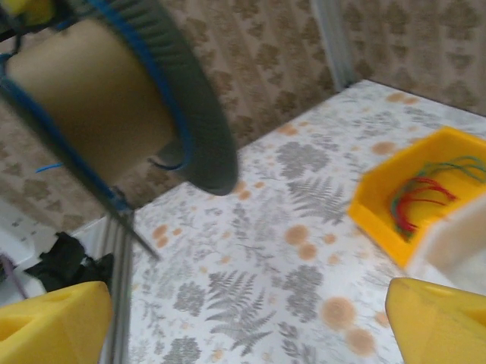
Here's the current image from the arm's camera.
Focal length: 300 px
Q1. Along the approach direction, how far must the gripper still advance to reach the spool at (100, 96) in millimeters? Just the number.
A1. 85

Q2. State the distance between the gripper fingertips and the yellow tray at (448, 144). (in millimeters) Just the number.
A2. 433

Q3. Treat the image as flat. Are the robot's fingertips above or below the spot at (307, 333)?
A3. above

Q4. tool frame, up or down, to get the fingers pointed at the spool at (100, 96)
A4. up

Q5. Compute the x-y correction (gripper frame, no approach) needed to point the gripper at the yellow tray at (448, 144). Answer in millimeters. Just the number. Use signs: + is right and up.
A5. (285, -54)

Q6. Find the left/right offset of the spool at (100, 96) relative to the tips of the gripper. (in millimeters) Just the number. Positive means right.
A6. -74

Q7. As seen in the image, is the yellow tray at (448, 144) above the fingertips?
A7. yes

